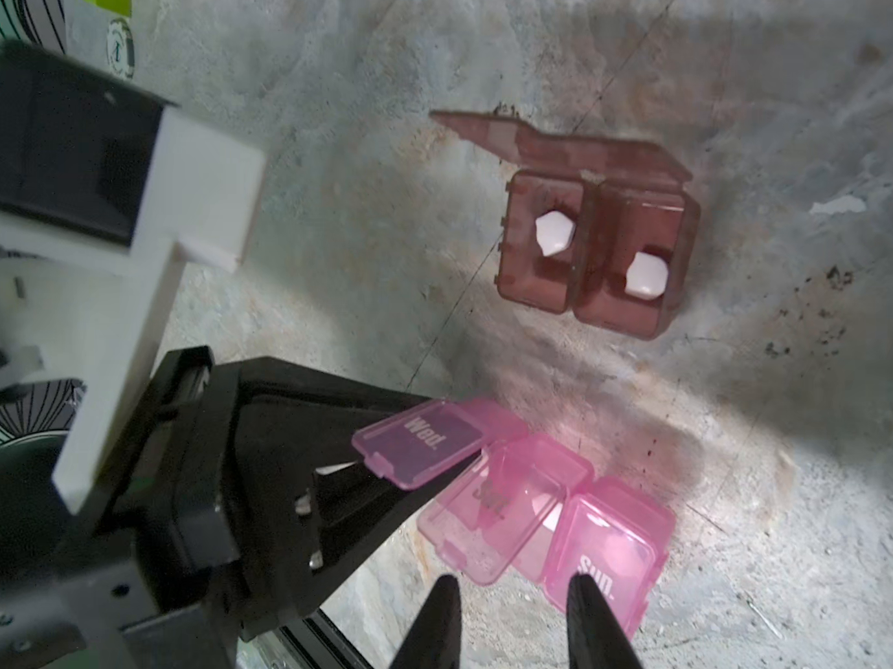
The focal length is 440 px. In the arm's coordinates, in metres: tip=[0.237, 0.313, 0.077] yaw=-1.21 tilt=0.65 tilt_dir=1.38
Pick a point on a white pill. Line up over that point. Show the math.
White pill: at (555, 229)
Spot straight below the gripper: (587, 509)
Offset right in the image ~ -0.022 m
Offset up in the image ~ 0.081 m
Image right, in the arm's axes = (cos(yaw), sin(yaw)) = (cos(-1.21), sin(-1.21)) = (0.353, -0.936)
Image up, in the arm's axes = (-sin(yaw), cos(yaw)) = (0.936, 0.353)
Move = offset right * image right + offset up * image up = -0.022 * (0.353, -0.936) + 0.081 * (0.936, 0.353) = (0.068, 0.049) m
New position = tip + move = (0.237, 0.313) + (0.068, 0.049) = (0.305, 0.362) m
Distance to move = sqrt(0.068**2 + 0.049**2) = 0.084 m
Lined up before moving (within 0.02 m)? 0.084 >= 0.02, so no
